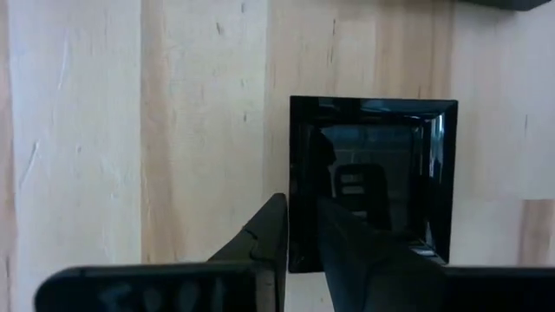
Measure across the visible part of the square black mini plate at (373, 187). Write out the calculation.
True size ≈ 6.2 cm
Opposite edges: (290, 184), (452, 186)
Size in the image = √((452 − 290)² + (186 − 184)²) = 162 px
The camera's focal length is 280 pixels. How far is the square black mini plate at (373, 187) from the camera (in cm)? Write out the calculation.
Distance = focal length × true size ÷ size in the image = 280 × 6.2 ÷ 162 = 10.7 cm
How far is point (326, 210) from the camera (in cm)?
9.2
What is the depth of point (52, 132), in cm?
10.0
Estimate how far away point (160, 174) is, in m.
0.106
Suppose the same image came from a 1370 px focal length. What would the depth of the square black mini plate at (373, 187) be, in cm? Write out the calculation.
Distance = focal length × true size ÷ size in the image = 1370 × 6.2 ÷ 162 = 52.4 cm
